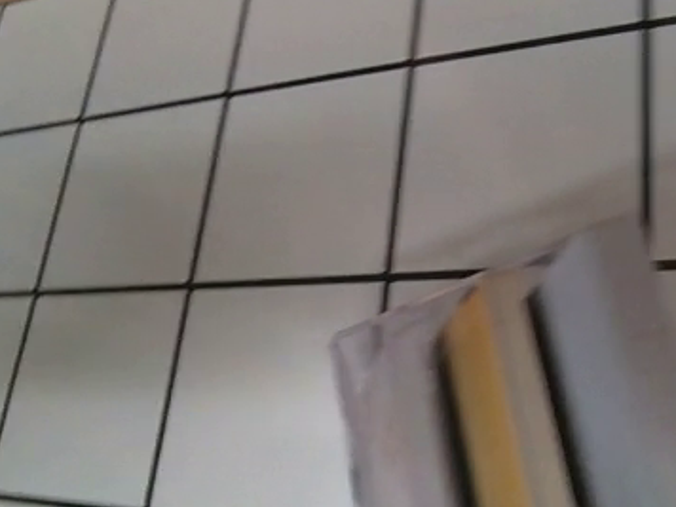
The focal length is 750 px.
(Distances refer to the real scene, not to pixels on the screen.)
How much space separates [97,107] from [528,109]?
24.6 cm

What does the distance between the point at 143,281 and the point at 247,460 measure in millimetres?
109

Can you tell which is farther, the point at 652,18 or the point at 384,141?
the point at 384,141

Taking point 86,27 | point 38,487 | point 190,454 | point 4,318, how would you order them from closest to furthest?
point 190,454
point 38,487
point 4,318
point 86,27

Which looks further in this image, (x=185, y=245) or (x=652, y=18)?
(x=185, y=245)

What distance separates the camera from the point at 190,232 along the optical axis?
360 millimetres

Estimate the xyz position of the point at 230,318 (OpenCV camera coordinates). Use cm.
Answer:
(-4.6, 2.8, 33.1)

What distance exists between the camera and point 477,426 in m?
0.202

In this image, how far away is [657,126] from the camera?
26.8 cm

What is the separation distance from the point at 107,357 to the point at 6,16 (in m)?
0.269

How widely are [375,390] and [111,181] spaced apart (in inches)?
8.84

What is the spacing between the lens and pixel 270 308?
322mm

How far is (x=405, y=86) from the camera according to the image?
1.084 ft

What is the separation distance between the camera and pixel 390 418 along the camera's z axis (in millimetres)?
227

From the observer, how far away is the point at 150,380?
340mm

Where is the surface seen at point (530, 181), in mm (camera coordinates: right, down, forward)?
(74, -28, 285)

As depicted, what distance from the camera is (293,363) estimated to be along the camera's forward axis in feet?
1.008

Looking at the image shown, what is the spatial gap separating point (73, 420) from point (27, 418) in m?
0.030

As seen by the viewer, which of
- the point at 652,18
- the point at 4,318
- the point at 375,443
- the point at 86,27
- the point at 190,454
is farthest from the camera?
the point at 86,27

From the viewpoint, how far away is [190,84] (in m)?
0.398

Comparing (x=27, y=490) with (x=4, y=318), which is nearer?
(x=27, y=490)

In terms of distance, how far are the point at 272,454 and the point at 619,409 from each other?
162 mm

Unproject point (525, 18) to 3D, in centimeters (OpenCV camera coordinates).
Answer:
(7.9, -9.9, 31.3)
